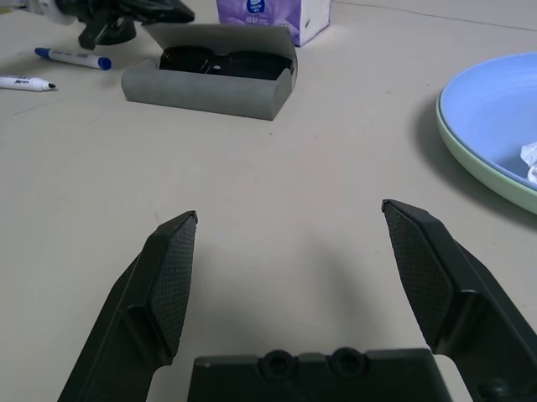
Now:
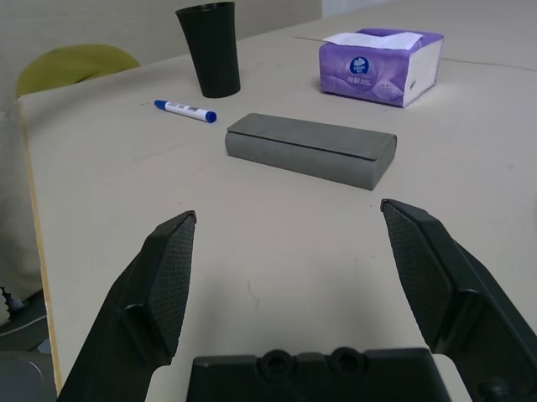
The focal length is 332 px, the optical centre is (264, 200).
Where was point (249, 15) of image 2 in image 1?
out of view
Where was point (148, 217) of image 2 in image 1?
[41, 169]
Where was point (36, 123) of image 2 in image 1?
out of view
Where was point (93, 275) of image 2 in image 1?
out of view
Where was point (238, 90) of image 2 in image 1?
[134, 36]
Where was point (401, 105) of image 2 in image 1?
[298, 45]
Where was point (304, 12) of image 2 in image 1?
out of view
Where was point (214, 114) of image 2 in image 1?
[108, 60]
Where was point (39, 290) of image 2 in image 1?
out of view
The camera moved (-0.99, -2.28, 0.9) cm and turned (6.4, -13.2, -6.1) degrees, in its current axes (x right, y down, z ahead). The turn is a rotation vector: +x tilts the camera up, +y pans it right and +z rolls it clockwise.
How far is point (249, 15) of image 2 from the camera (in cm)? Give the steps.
Match in image 1: out of view, so can't triangulate
Depth ≈ 121.7 cm
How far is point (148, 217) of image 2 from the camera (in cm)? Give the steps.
Match in image 1: (41, 169)
Lens distortion: small
Without the rotation = (41, 169) rotated by (-6.4, 13.2, 6.1) degrees = (142, 191)
Disparity in y = 191 - 217 = -26 px
Pixels from centre = 191 - 200 = -9 px
Depth = (focal length × move down - pixels from centre × move ahead) / disparity = (332 × (-2.28) - (-9) × 0.9) / (-26) = (-756.96 - (-8.1)) / (-26) = -748.86 / (-26) = 28.8 cm
